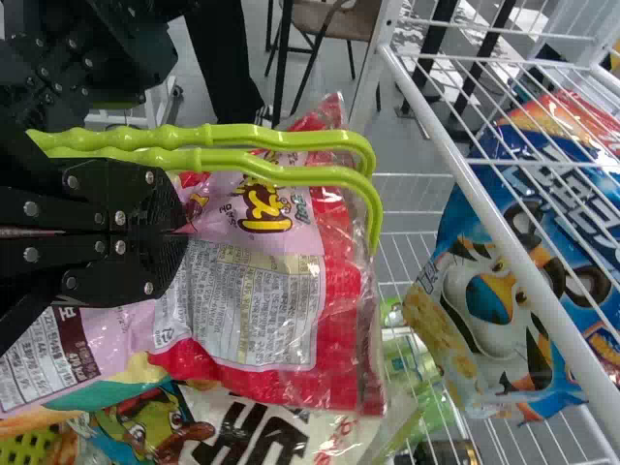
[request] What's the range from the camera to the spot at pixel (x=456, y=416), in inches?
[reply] 25.7 inches
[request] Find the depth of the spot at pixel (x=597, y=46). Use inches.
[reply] 16.1 inches
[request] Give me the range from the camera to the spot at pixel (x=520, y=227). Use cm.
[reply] 36.6 centimetres
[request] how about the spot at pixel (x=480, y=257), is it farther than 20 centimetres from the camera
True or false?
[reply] true
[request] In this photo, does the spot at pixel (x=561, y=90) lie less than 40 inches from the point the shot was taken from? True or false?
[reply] true
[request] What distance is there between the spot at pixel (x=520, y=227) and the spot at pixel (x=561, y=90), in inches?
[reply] 6.6 inches
